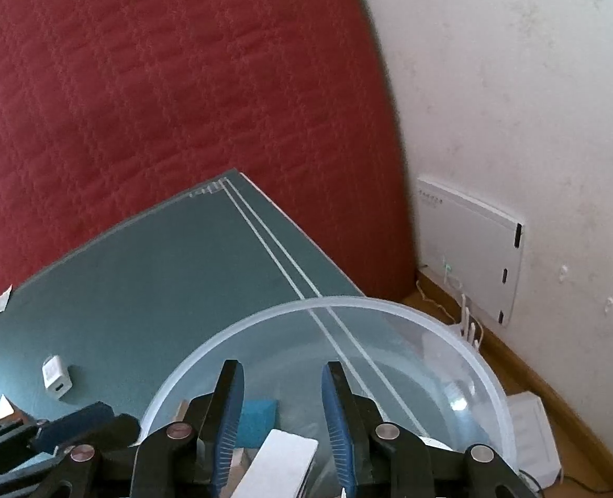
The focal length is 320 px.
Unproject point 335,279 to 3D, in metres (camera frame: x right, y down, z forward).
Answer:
(0.028, 0.029, 0.307)

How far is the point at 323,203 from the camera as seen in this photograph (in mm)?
919

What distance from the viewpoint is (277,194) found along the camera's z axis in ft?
2.792

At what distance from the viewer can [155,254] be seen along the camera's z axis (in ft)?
1.489

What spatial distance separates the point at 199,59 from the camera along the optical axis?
0.638 metres

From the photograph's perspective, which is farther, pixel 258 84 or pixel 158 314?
pixel 258 84

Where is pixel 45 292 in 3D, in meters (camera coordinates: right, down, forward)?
(-0.504, 0.071, 0.473)

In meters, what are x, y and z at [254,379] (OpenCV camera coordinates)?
(-0.038, 0.097, 0.226)

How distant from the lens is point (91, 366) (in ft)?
0.915

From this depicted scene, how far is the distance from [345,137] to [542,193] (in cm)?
54.0

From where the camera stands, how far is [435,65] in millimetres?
674

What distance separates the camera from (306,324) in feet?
0.784

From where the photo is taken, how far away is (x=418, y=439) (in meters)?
0.069

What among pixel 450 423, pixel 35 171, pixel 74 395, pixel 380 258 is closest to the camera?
pixel 450 423

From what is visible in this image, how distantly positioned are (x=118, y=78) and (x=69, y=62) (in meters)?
0.141

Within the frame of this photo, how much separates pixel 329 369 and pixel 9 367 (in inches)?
20.00

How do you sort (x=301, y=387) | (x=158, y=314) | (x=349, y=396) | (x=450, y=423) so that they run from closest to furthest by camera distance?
(x=349, y=396) → (x=450, y=423) → (x=301, y=387) → (x=158, y=314)

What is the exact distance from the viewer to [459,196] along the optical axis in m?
0.822

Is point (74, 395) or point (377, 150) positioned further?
point (377, 150)

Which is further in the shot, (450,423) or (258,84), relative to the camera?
(258,84)

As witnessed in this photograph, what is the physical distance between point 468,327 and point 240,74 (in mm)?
1010

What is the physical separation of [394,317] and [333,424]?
0.136 meters

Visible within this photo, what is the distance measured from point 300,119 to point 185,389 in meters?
0.746
